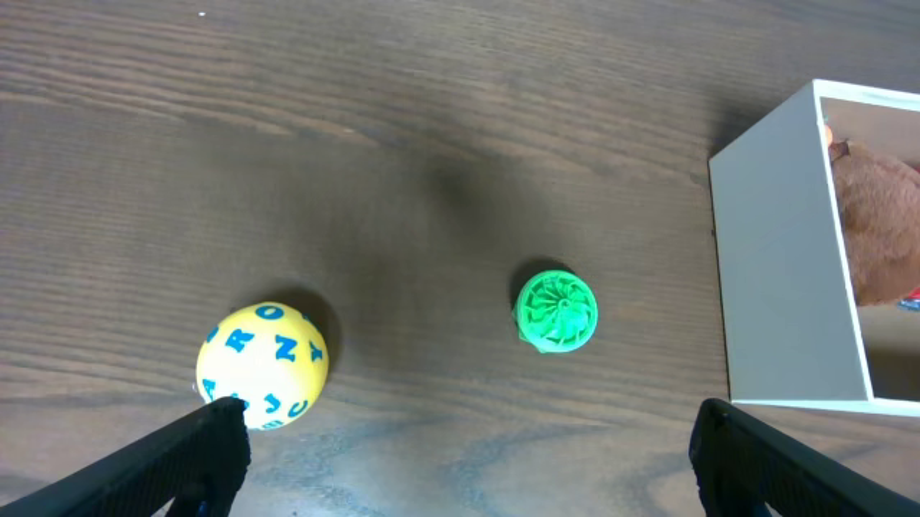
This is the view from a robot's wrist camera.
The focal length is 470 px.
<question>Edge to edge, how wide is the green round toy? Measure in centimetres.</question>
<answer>5.2</answer>
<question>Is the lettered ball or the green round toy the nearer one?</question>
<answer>lettered ball</answer>
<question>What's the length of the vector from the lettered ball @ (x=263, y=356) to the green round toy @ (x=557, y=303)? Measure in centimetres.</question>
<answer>17.0</answer>
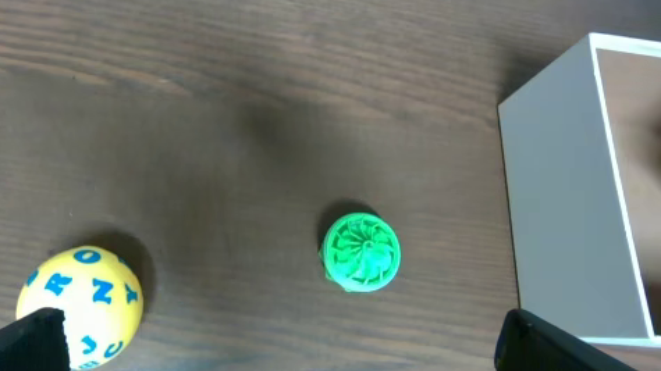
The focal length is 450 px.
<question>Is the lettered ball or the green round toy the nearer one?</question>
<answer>lettered ball</answer>
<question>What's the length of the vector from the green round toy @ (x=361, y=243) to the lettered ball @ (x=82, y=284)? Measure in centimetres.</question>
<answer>16.9</answer>
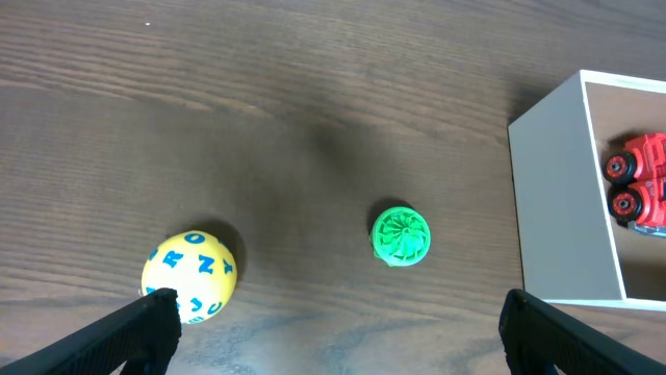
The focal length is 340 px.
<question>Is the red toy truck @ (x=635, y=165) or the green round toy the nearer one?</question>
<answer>green round toy</answer>
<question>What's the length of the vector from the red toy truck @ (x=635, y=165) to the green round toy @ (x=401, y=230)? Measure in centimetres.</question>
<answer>26.2</answer>
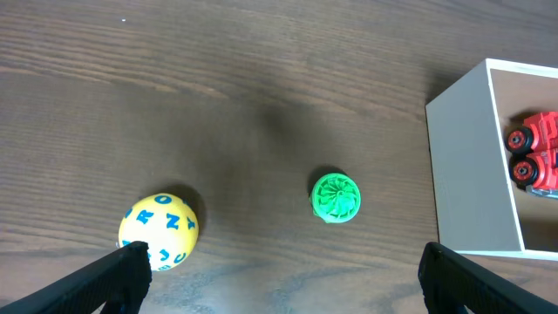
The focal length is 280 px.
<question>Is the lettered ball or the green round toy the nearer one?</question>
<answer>lettered ball</answer>
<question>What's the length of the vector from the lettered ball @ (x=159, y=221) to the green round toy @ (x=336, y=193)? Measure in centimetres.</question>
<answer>16.9</answer>
